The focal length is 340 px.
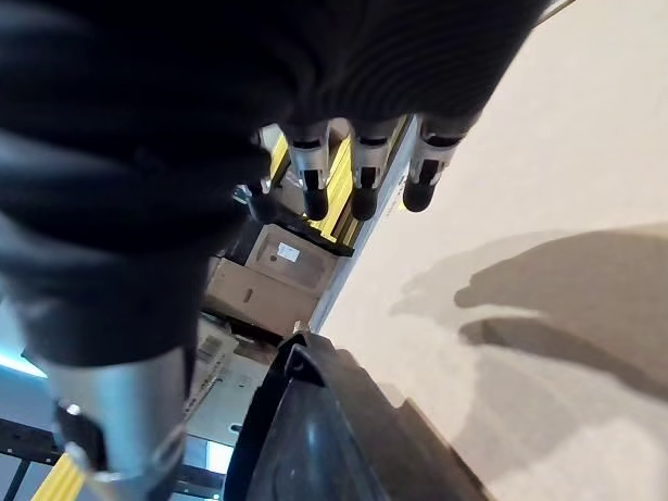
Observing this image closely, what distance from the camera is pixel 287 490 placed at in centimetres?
14.8

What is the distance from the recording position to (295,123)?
4.61 inches

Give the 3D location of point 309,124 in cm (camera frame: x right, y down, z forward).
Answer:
(-0.8, -4.1, 11.2)

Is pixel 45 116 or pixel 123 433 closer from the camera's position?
pixel 45 116

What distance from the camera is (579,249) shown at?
0.454 ft

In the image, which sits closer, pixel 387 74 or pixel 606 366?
pixel 387 74

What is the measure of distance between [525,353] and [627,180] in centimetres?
7.4

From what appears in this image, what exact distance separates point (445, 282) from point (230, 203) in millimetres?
170

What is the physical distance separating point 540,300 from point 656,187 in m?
0.053

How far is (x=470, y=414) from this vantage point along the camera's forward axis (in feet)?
0.467

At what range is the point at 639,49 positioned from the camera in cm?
16.1

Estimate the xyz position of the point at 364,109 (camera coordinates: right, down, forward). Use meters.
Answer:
(0.008, -0.037, 0.093)

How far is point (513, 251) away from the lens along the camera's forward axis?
0.561ft

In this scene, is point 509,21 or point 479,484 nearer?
point 509,21

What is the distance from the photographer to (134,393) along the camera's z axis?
0.208 feet

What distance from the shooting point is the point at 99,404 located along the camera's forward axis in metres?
0.062

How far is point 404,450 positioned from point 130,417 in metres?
0.067

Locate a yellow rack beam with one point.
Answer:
(335,188)
